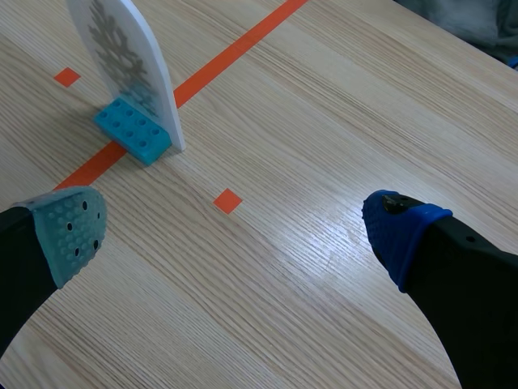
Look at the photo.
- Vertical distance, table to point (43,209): 19.6cm
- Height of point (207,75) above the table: 0.0cm
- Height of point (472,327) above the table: 20.9cm
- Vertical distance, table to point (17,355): 0.0cm
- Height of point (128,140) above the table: 2.3cm
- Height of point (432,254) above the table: 20.3cm
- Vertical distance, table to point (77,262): 17.6cm
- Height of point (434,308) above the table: 19.6cm
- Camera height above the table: 27.8cm
